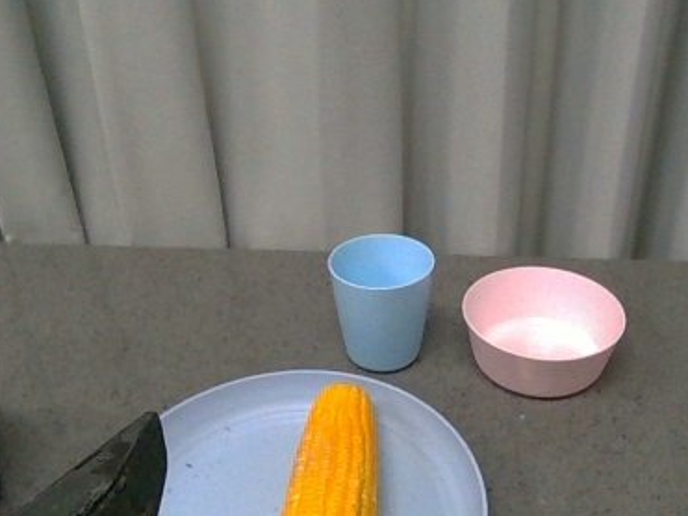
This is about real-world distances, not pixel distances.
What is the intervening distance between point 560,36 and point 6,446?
54.0 centimetres

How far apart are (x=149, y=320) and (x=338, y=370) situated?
0.178 m

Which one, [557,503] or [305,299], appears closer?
[557,503]

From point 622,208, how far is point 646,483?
30.2cm

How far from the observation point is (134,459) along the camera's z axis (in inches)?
3.53

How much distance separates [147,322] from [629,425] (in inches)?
15.36

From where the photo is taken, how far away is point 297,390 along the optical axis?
0.510 meters

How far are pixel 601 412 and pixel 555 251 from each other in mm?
252

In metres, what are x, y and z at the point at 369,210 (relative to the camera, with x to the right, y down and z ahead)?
(0.025, -0.044, 0.694)

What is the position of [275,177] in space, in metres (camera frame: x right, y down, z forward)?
(-0.063, -0.075, 0.691)

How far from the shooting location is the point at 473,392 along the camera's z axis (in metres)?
0.531

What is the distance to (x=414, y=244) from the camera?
0.562 metres

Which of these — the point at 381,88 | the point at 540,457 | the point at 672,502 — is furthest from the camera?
the point at 381,88

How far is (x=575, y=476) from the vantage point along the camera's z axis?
0.457 metres

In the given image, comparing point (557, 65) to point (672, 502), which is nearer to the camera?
point (672, 502)

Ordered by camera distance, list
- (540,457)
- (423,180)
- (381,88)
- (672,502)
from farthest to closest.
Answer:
1. (423,180)
2. (381,88)
3. (540,457)
4. (672,502)

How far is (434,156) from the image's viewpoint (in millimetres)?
683

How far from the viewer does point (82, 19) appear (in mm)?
613

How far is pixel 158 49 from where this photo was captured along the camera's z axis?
0.625 metres

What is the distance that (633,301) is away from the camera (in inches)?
24.63

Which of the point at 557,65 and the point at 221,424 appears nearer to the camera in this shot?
the point at 221,424

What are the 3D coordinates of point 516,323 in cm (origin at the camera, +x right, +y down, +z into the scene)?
(14.0, 5.4, 59.3)

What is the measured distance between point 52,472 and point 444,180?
15.97 inches
